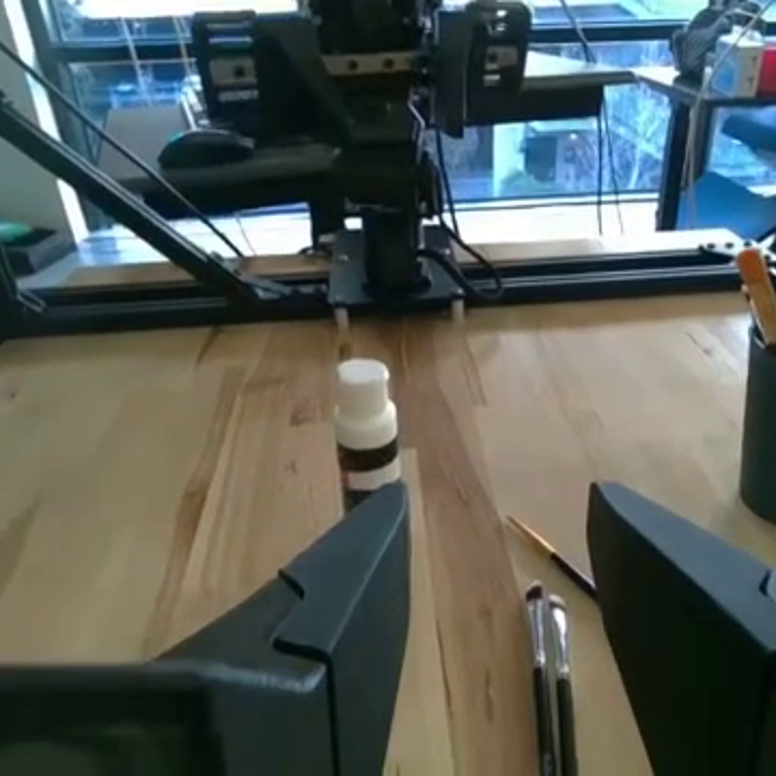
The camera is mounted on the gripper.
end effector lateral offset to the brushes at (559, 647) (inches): right by 1.7
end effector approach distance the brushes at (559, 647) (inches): 6.5
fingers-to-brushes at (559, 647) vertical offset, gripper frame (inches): down by 6.8
